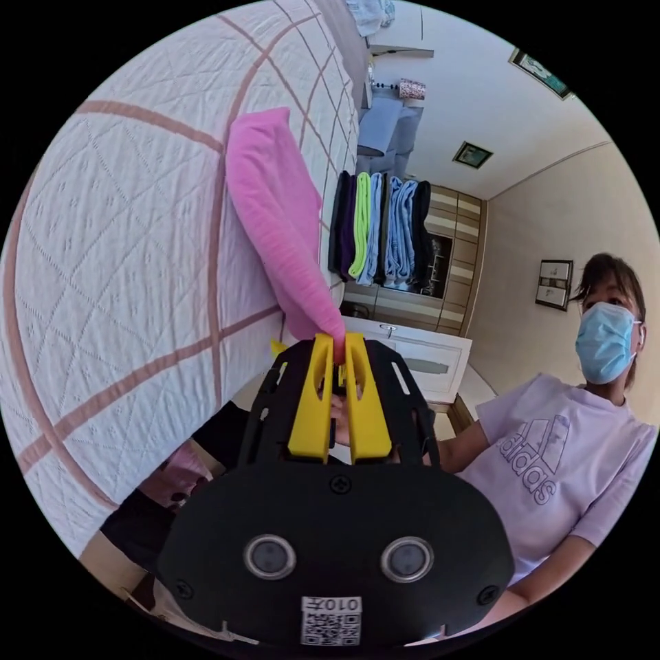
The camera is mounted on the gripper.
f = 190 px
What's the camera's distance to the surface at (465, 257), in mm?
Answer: Somewhere near 3040 mm.
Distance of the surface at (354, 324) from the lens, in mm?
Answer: Roughly 2437 mm from the viewpoint.
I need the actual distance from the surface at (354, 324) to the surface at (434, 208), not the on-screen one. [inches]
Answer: The distance is about 109.1 in.
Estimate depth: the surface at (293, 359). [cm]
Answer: Roughly 10.0 cm.
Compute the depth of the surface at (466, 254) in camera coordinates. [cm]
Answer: Maybe 301.0 cm.
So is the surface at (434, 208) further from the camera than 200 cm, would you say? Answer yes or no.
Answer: yes
